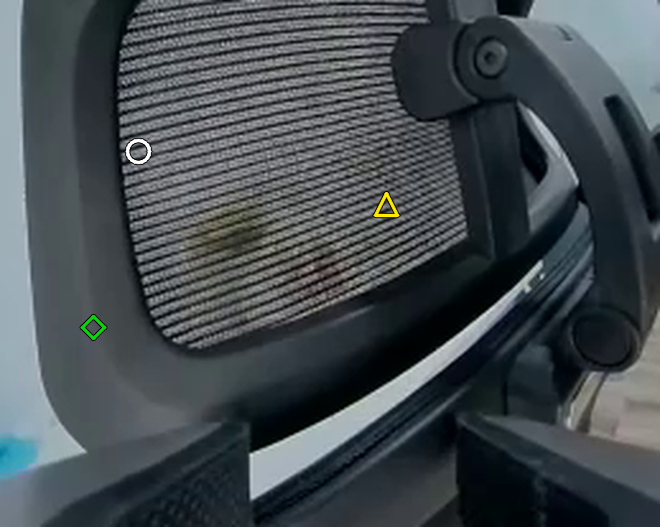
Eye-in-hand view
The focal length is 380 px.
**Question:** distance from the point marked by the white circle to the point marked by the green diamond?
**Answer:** They're about 4.7 cm apart.

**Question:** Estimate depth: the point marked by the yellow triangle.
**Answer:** About 11.3 cm.

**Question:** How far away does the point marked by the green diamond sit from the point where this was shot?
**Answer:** I'd say 9.0 cm.

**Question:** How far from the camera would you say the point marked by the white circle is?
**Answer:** I'd say 9.4 cm.

